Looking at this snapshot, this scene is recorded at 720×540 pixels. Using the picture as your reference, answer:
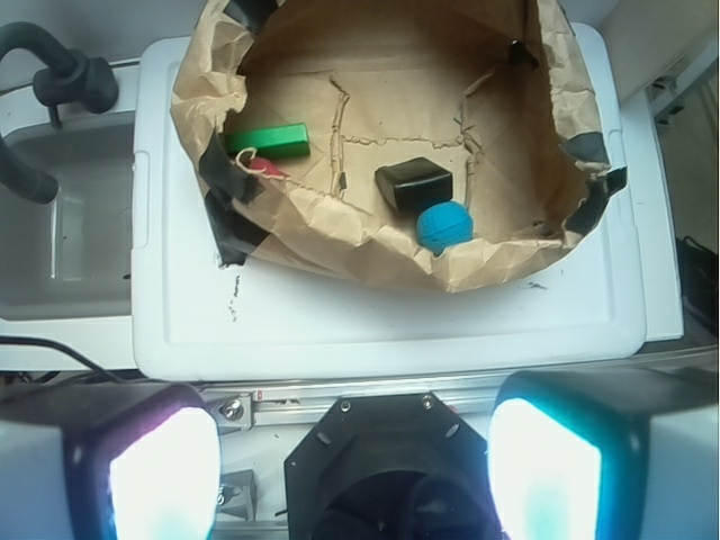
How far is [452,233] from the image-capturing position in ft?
0.880

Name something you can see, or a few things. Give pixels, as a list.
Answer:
- black box (414, 185)
- white lid (383, 327)
- blue ball (443, 225)

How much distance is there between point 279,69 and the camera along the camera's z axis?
31.4 cm

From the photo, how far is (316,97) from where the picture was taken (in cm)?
31.5

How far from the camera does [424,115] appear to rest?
0.313 m

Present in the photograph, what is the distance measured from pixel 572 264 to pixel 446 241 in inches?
5.24

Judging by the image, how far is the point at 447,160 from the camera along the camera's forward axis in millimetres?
309

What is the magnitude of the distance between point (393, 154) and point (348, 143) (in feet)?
0.128

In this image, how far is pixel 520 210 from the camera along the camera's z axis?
0.299 meters

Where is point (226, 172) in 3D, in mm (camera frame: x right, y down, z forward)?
(-63, -56, 200)

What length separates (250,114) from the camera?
1.025 ft

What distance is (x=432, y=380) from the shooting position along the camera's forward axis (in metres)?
0.309

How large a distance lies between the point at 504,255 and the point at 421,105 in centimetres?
17.9

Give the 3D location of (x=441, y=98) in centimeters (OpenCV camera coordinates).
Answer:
(8.6, -15.3, 31.4)
